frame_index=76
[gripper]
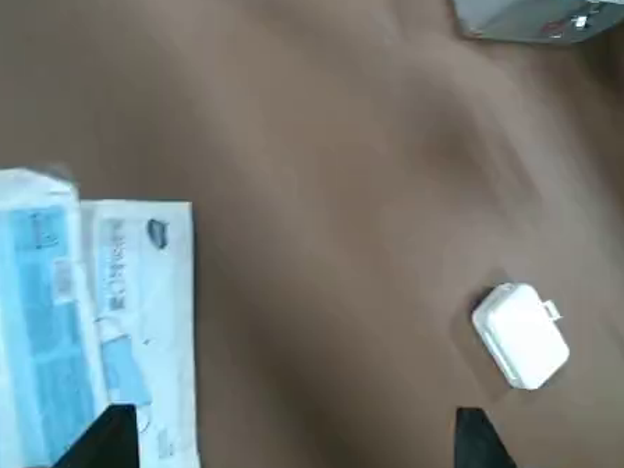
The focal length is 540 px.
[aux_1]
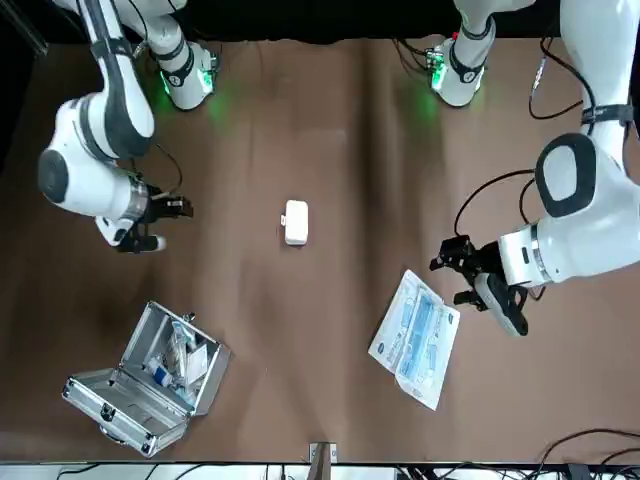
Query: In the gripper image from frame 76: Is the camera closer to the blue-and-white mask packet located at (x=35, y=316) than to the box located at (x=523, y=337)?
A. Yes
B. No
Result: A.
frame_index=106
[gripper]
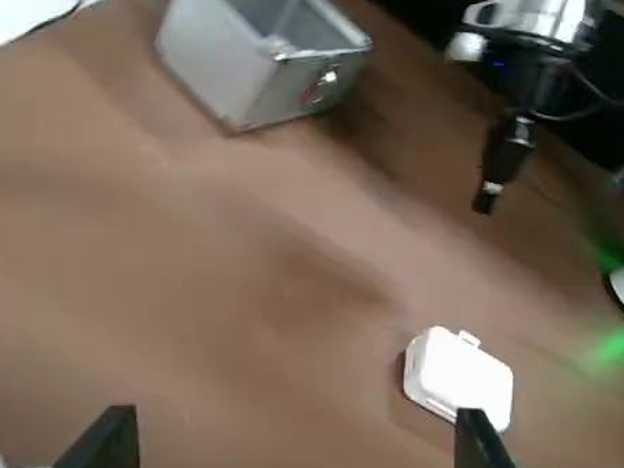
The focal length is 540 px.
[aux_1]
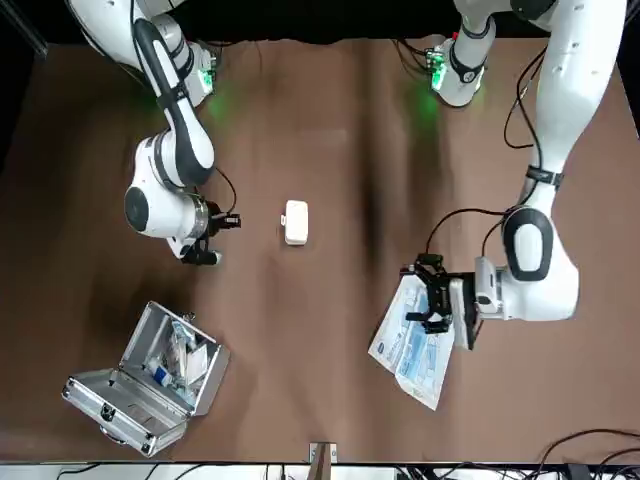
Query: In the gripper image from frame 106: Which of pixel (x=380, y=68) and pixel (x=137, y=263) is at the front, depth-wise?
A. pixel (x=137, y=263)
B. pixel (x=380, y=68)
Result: A.
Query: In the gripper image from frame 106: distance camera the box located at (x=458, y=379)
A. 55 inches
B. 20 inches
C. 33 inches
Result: B.
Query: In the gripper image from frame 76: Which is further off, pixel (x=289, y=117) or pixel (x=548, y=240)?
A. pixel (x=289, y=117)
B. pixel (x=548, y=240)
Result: B.
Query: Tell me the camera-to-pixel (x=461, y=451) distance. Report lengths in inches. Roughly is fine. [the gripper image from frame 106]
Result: 5 inches
